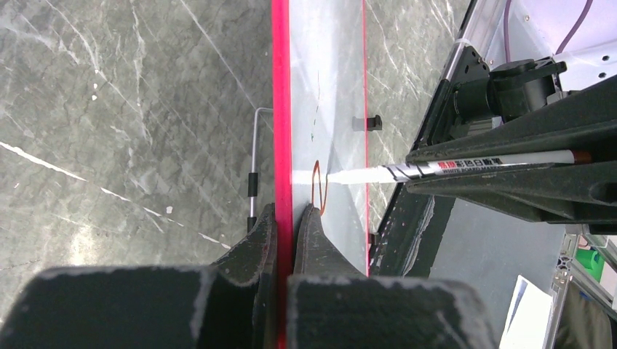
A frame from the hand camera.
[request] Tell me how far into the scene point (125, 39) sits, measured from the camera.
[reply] 29.1 cm.
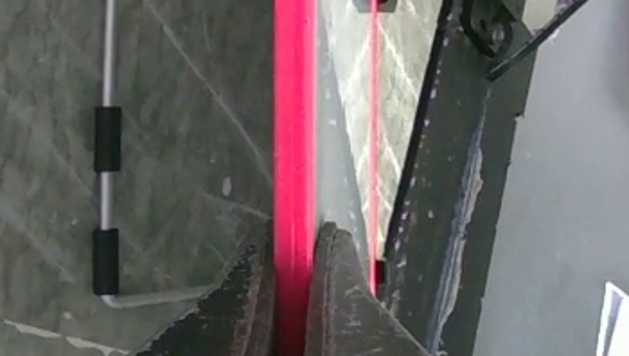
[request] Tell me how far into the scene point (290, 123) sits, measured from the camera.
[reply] 12.0 cm.
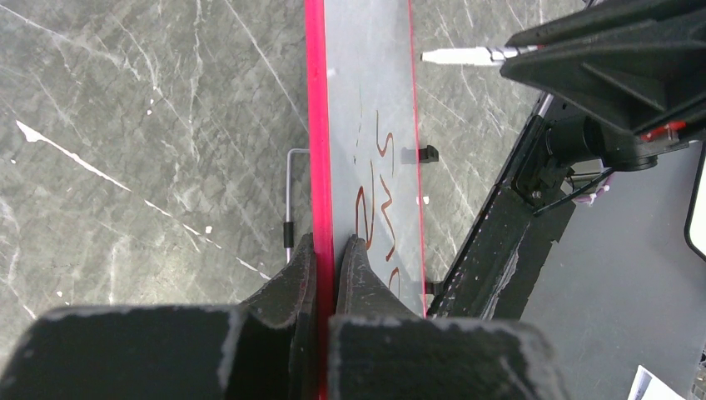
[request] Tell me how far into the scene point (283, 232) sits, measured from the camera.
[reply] 36.5 cm.
